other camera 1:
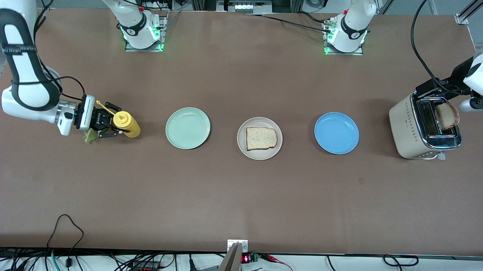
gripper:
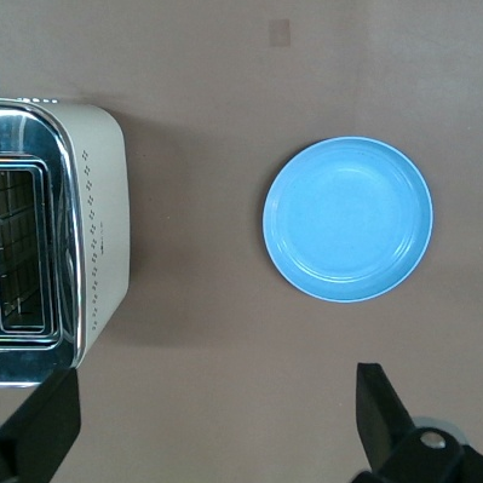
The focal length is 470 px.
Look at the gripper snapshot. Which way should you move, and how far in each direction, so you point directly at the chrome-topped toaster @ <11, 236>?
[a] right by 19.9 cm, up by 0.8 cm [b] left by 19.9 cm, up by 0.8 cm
b
